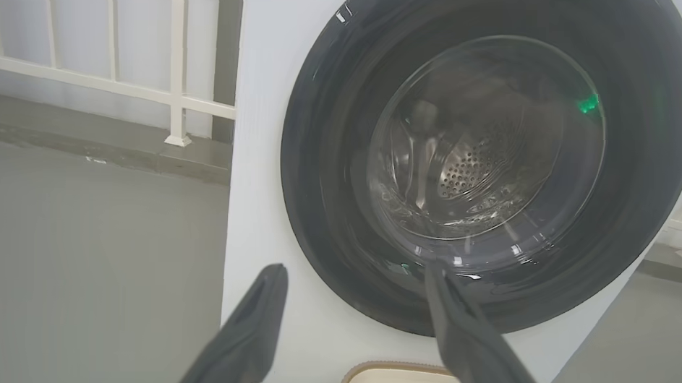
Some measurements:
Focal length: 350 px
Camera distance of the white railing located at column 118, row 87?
Estimated at 126.0 cm.
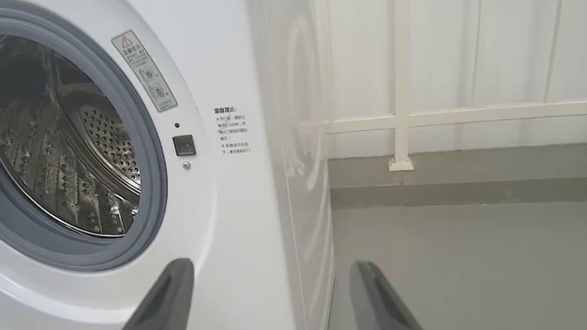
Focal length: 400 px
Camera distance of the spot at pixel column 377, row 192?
Estimated at 123.6 cm.
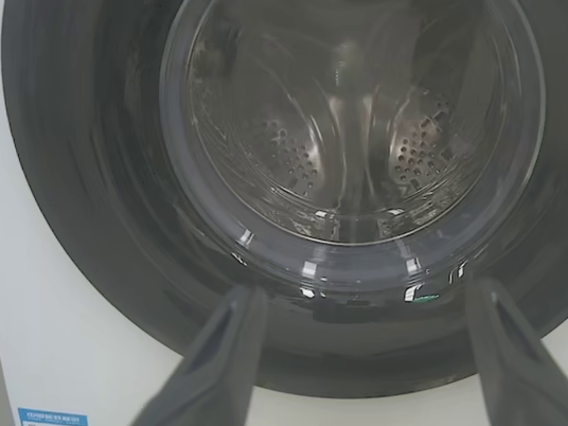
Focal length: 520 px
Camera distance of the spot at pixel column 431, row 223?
Estimated at 47.2 cm.
